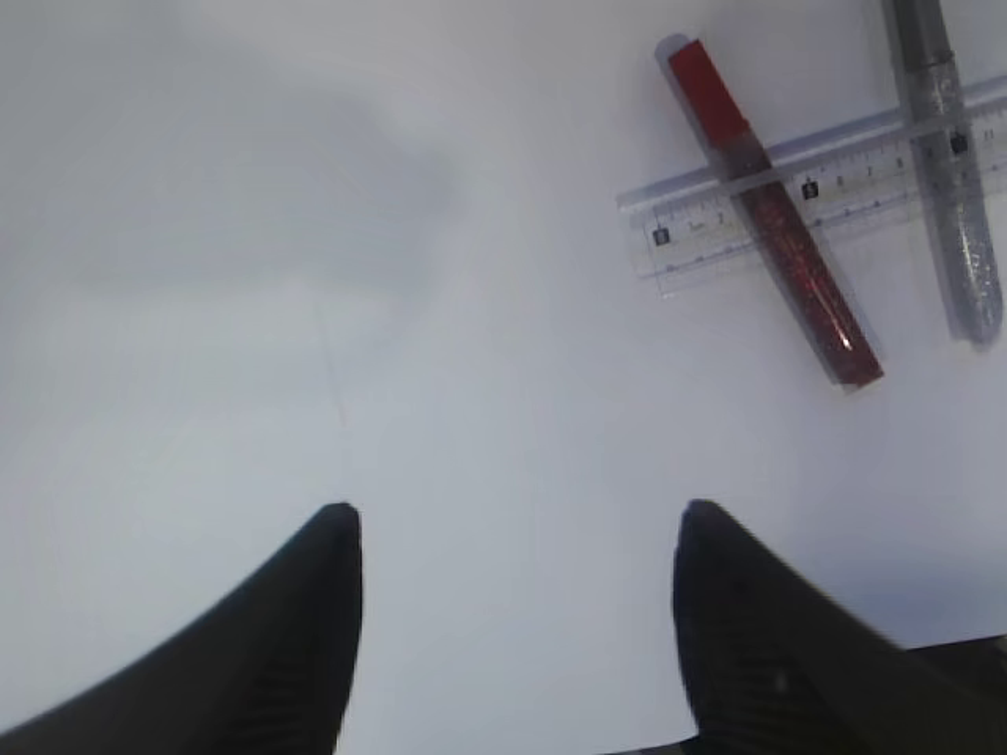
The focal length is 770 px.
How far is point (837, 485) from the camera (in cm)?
28.5
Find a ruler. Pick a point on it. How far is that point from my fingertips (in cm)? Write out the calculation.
Where the fingertips would meet: pixel (519, 555), depth ≈ 12.0 cm
Ruler: pixel (847, 173), depth ≈ 25.5 cm
Ahead = object depth - fingertip depth = 25.5 - 12.0 = 13.5 cm
Right of the fingertips ≈ 11.0 cm
Down from the fingertips ≈ -9.0 cm
Total distance = √(ahead² + right² + down²) = √(13.5² + 11.0² + (-9.0)²) = 19.6 cm
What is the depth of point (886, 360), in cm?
27.8
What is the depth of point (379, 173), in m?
0.26
